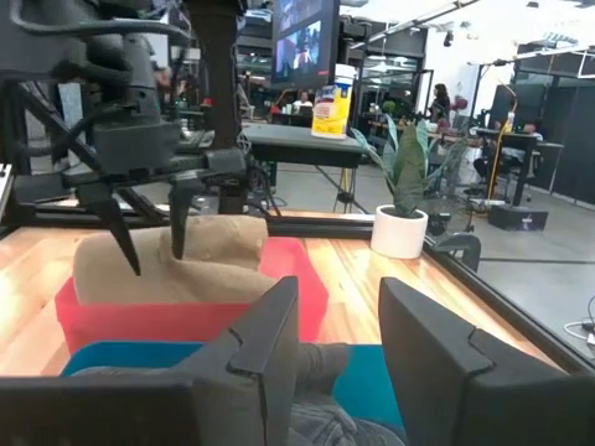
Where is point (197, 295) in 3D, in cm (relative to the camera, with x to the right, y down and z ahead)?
(-9.3, 6.8, 37.8)

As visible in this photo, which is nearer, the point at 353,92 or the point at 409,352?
the point at 409,352

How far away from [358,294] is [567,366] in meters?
0.257

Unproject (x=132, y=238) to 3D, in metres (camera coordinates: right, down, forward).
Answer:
(-0.161, 0.015, 0.394)

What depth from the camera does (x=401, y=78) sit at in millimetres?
5013

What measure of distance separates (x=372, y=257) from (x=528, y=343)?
287mm

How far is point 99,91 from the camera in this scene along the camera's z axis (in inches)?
12.61

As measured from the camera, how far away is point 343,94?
3.790 feet

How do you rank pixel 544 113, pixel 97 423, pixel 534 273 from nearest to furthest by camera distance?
pixel 97 423 < pixel 534 273 < pixel 544 113

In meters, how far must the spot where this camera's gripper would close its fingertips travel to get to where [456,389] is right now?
0.048

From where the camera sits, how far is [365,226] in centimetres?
83.0

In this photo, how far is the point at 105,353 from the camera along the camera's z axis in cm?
30.1

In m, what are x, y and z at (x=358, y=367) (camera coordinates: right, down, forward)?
(0.051, 0.119, 0.329)

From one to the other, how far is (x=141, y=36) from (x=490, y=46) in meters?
5.416

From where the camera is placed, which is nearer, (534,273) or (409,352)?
(409,352)

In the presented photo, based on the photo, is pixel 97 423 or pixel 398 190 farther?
pixel 398 190

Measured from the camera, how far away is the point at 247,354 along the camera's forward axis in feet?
0.208

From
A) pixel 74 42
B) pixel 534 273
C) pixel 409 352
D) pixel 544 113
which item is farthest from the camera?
pixel 544 113

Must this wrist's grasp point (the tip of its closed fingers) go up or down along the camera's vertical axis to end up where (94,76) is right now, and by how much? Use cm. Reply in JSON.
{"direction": "up", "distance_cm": 12.6}

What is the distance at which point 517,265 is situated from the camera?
3.039m

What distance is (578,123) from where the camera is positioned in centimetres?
456.0

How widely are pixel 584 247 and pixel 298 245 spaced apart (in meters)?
4.009

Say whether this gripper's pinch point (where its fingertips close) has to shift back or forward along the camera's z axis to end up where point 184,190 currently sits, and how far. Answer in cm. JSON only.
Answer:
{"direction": "forward", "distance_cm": 25.1}

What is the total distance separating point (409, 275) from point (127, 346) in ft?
1.514

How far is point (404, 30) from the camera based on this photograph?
16.076ft

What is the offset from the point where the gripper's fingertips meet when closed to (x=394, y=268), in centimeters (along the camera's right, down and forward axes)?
(15.0, 5.7, 56.1)
